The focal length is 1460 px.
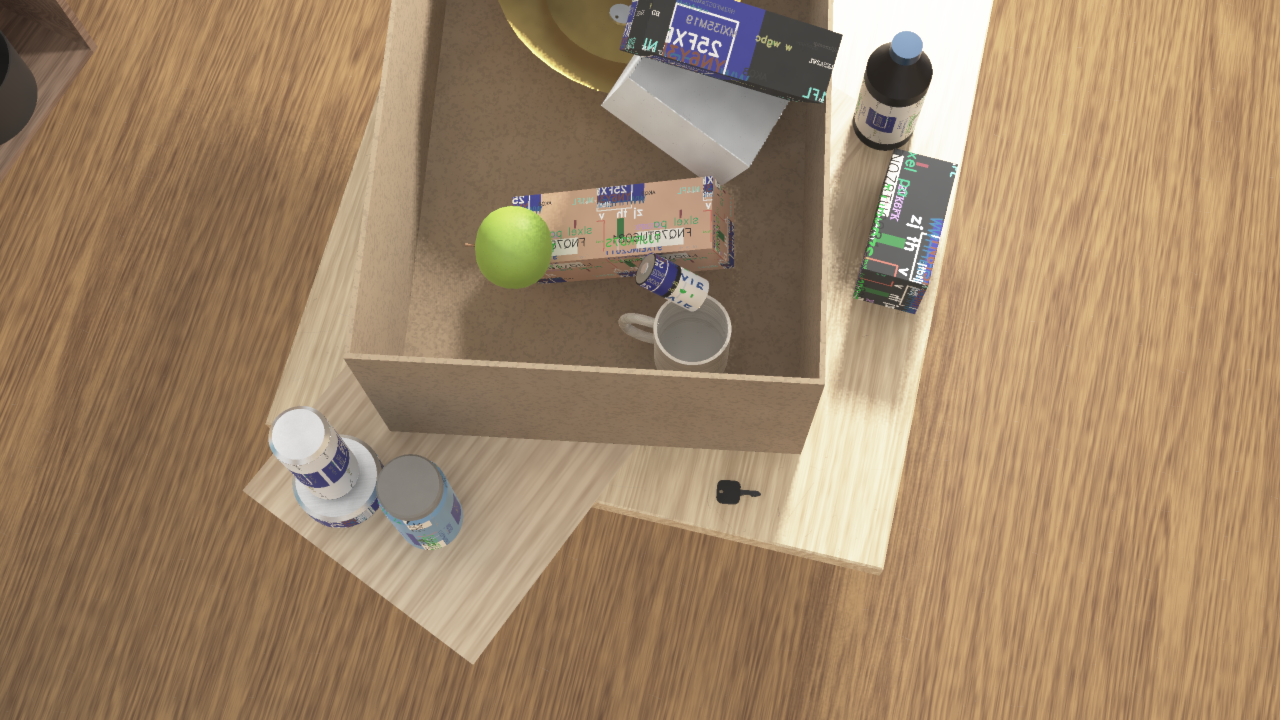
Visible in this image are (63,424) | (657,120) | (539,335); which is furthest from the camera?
(63,424)

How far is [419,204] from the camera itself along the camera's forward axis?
1482 mm

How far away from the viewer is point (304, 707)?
7.112 feet

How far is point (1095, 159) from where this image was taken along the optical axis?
8.000 feet

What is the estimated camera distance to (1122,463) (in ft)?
7.45

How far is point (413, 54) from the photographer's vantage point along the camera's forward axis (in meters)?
1.41

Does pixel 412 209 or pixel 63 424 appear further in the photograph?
pixel 63 424

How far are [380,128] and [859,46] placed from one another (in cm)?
54.9

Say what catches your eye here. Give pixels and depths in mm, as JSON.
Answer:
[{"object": "key", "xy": [732, 492], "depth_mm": 1392}, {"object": "can", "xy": [313, 452], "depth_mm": 1239}]

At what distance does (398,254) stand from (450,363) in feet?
0.73

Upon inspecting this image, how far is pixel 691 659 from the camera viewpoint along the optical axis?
2182 mm

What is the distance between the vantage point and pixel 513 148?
1.51 meters

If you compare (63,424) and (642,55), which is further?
(63,424)

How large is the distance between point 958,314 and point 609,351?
106.5 centimetres

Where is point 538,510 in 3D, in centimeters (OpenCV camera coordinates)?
(-9.7, 14.4, 139.3)

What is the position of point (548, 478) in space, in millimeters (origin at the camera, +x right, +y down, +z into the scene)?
(-88, 114, 1403)

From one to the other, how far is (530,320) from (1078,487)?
1.15m

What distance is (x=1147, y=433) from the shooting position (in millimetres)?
2284
